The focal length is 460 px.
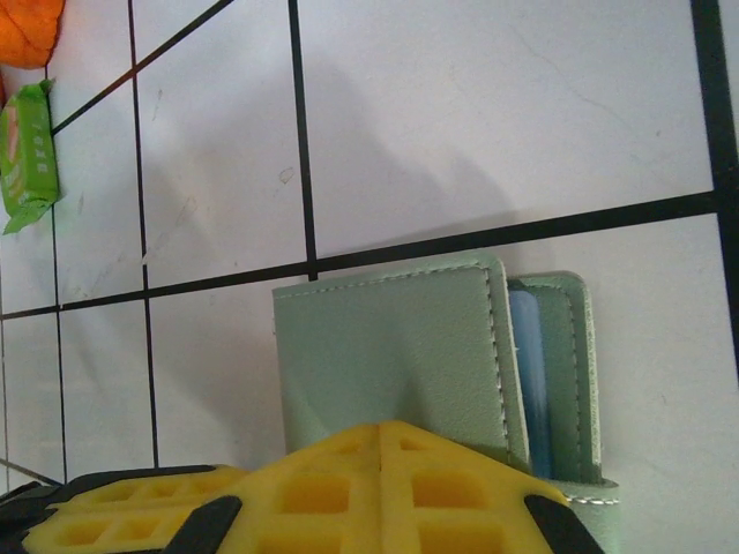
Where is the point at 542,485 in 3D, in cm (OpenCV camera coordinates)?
(2.5, 2.9, 6.5)

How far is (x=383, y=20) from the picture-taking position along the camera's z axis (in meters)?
0.121

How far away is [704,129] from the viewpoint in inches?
3.14

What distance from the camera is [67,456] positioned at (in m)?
0.249

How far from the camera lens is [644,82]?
85mm

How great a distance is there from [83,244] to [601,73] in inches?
9.52

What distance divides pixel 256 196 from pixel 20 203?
17.9 centimetres

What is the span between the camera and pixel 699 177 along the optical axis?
0.264ft

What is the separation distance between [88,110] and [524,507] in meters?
0.263

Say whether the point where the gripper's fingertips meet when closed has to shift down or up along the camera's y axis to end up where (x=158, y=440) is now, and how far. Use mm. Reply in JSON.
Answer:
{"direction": "down", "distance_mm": 32}

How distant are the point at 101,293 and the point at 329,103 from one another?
0.161 meters

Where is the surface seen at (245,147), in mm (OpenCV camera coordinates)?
(-42, -46, 156)

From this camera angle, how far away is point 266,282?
0.150 metres

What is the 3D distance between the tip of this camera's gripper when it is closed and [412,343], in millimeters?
23

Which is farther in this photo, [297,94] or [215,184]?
[215,184]

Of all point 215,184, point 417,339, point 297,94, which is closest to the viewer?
point 417,339

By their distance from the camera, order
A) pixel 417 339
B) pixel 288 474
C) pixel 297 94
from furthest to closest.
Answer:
pixel 297 94
pixel 417 339
pixel 288 474

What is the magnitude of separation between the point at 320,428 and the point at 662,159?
91 mm

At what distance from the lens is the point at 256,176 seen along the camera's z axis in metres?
0.152

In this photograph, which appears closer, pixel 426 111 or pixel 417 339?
pixel 417 339

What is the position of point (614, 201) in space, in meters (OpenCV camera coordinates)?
(0.048, -0.016, 0.088)

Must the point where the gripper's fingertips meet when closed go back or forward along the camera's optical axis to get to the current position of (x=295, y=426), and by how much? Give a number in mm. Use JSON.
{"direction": "forward", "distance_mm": 20}

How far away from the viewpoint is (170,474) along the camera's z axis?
0.417ft

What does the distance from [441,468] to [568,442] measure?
32 mm

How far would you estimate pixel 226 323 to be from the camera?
0.162m

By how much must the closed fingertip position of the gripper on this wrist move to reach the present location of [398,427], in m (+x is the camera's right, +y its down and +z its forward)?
(0.004, -0.007, -0.007)

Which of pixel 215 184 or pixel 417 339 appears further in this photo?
pixel 215 184
